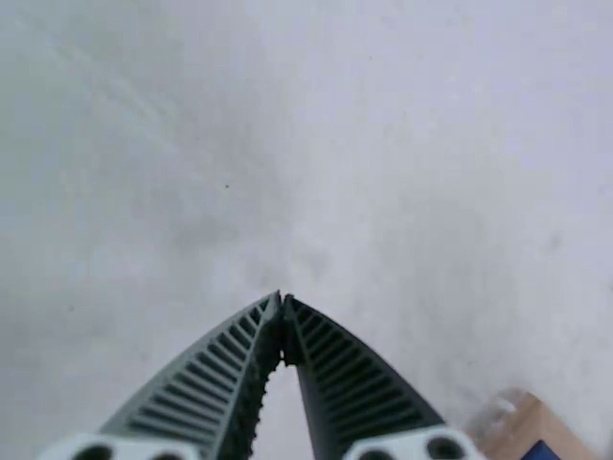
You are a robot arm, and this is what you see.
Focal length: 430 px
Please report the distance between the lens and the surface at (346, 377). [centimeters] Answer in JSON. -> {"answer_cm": 9.6}
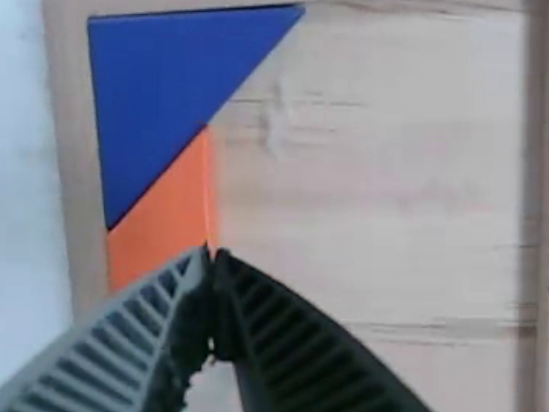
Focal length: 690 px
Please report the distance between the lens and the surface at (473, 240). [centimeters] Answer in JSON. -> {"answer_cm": 16.0}
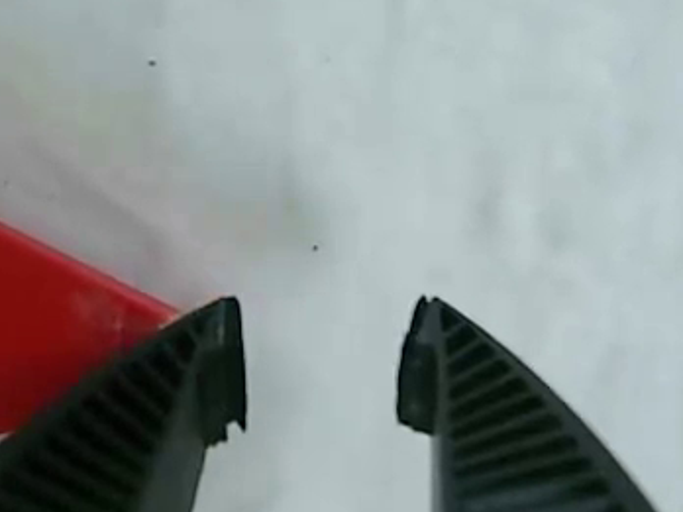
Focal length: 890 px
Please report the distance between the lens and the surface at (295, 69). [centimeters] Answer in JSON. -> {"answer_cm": 15.1}
